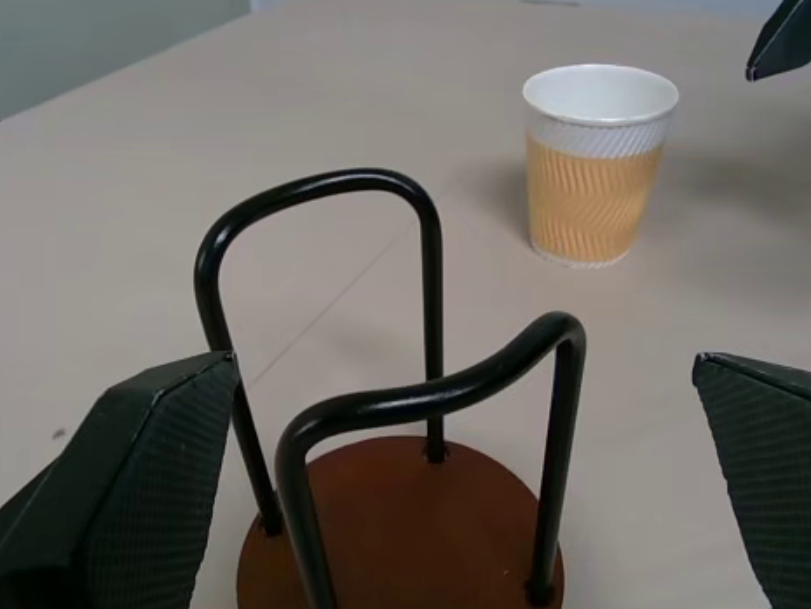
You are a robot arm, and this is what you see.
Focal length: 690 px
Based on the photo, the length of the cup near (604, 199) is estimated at 4.3 inches.
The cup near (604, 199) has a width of 2.5 inches.
